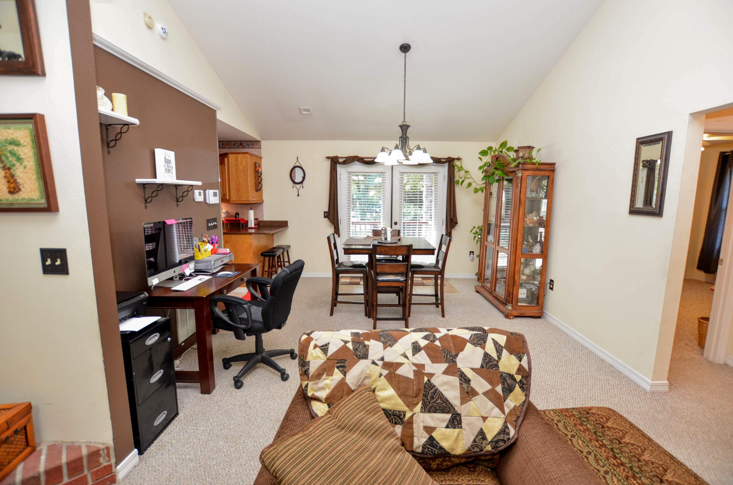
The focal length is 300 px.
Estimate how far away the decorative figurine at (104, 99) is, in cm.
181.7
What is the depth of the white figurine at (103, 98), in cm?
181.7
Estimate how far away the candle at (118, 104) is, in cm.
195.0
